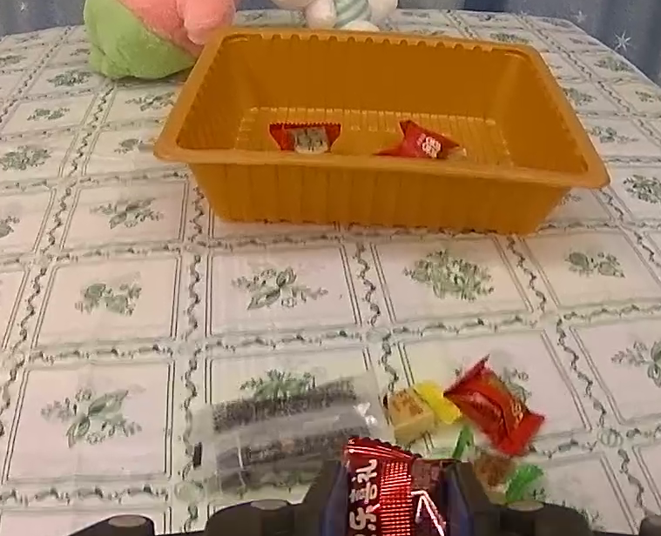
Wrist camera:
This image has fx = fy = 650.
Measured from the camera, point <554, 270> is 39.0 centimetres away.
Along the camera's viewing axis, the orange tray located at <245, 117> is 51.9 centimetres out.
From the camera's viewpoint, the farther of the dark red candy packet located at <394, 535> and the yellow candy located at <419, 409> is the yellow candy.
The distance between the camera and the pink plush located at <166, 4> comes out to 53.1 centimetres.
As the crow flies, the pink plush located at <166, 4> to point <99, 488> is 42.5 centimetres.
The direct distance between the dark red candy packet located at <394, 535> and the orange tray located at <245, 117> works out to 43.4 centimetres.
